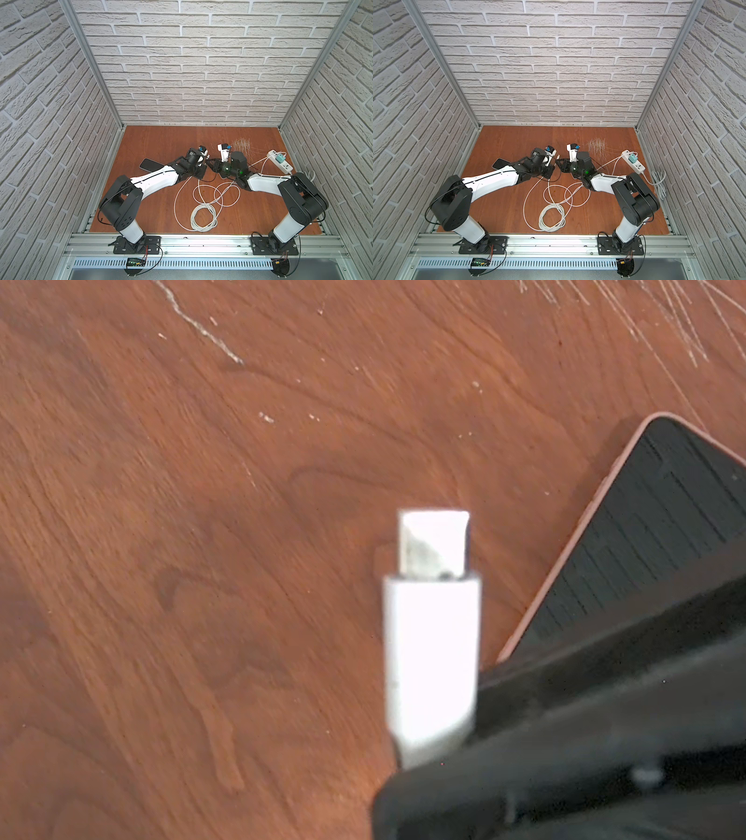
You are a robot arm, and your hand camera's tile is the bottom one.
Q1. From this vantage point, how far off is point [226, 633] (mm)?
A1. 218

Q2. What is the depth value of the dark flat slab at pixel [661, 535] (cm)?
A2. 25.6

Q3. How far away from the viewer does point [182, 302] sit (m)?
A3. 0.277

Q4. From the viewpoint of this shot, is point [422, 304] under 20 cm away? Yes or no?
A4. No

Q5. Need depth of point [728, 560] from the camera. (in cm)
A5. 8.3

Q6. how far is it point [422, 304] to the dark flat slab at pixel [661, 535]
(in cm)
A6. 13.8

